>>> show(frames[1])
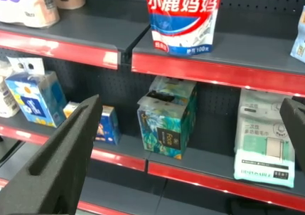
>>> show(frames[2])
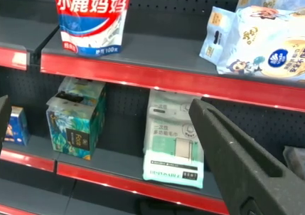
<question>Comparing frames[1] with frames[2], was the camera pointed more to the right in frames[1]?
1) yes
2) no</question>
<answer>2)</answer>
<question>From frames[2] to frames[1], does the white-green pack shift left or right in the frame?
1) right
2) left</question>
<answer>1)</answer>
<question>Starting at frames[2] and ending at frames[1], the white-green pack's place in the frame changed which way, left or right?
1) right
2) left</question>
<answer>1)</answer>
